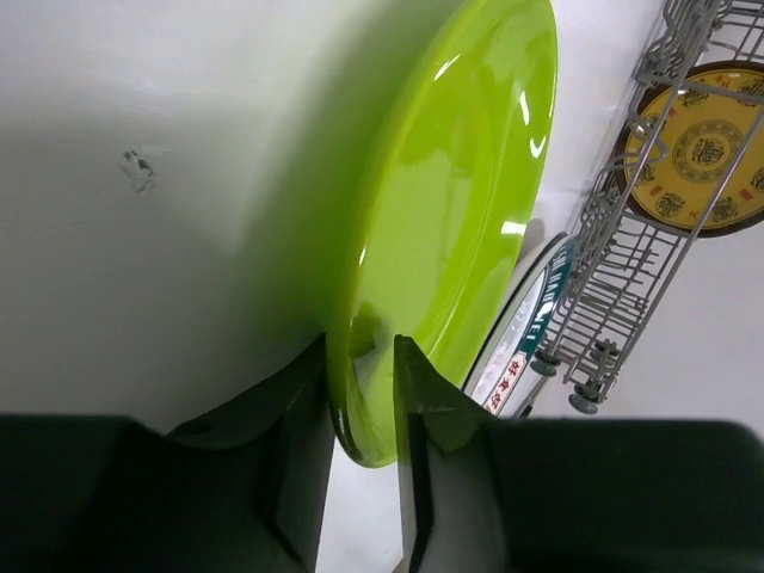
Q1. Direction check: does moving the green plate at column 449, row 188 to the yellow plate at column 707, row 125 mean going left or right in the image?
A1. right

Q2. does moving the green plate at column 449, row 188 to the yellow plate at column 707, row 125 mean bringing it closer to the camera or farther from the camera?
A2. farther

